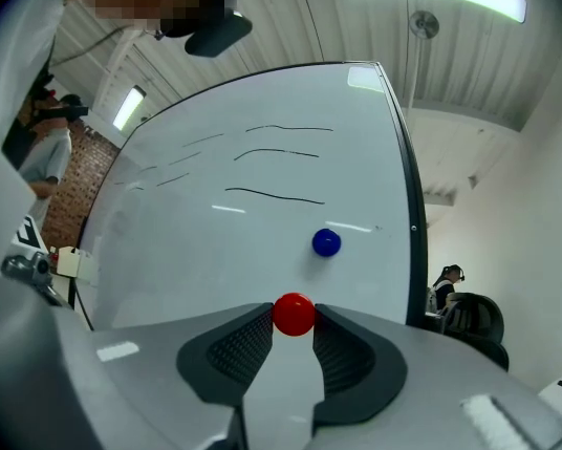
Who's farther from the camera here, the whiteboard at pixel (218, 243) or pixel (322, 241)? whiteboard at pixel (218, 243)
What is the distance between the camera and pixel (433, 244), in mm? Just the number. 2007
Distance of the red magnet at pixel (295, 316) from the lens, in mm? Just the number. 96
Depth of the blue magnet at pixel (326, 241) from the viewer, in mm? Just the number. 151
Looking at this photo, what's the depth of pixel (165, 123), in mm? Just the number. 454
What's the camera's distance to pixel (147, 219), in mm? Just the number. 264
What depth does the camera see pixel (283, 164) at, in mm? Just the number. 204
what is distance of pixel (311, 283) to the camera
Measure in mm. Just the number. 142
